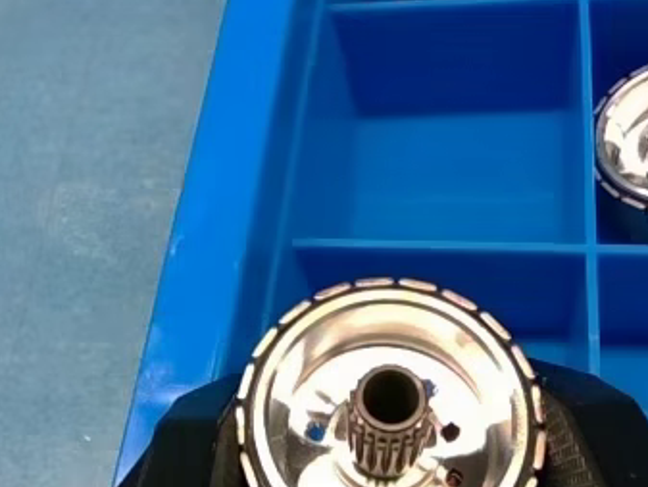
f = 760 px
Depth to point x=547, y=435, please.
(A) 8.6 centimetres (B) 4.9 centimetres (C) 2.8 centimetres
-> (A)
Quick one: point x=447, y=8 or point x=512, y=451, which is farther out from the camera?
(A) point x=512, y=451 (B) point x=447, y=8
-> (B)
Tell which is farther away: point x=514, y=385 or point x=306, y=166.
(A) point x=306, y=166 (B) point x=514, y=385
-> (A)
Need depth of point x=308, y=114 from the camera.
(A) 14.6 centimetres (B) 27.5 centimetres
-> (A)
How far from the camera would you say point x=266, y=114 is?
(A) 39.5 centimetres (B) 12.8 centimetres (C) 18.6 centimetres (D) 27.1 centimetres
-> (B)
